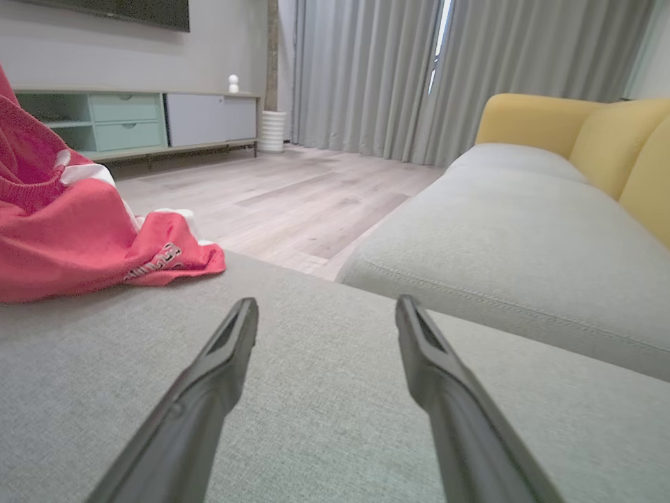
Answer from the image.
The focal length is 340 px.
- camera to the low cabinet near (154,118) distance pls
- about 6.8 ft
